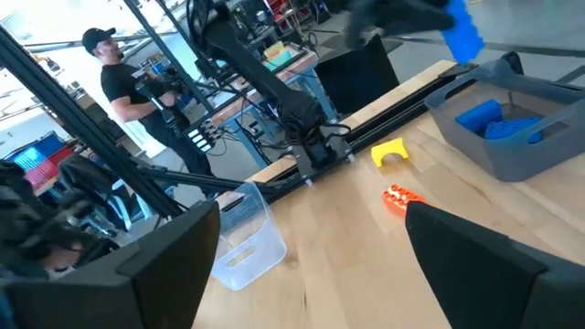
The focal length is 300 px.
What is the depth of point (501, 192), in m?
0.388
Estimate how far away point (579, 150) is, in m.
0.366
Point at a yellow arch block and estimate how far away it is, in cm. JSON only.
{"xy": [393, 146], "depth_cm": 55.6}
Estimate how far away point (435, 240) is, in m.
0.090
